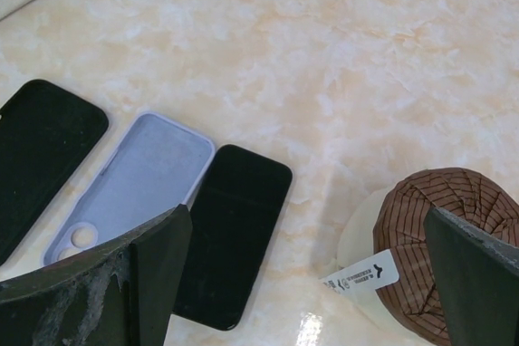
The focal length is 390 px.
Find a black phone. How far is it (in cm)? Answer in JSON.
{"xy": [236, 207], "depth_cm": 33.7}
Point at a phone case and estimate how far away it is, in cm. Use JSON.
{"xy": [20, 158], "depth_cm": 31.5}
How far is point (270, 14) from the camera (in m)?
0.41
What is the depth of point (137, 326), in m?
0.10
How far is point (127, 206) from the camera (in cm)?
32.0
